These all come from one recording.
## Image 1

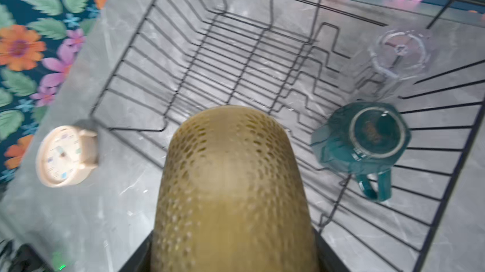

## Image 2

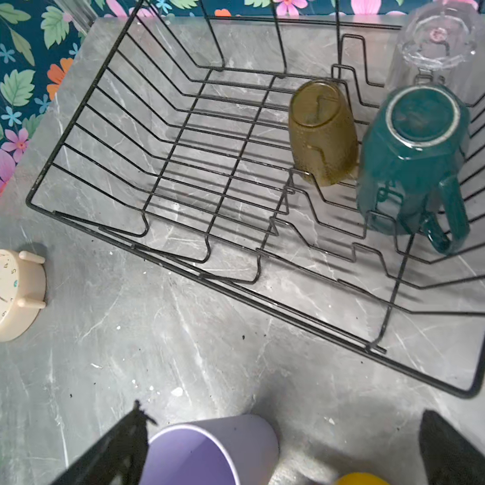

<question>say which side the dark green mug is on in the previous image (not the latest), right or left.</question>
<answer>right</answer>
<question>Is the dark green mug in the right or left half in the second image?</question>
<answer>right</answer>
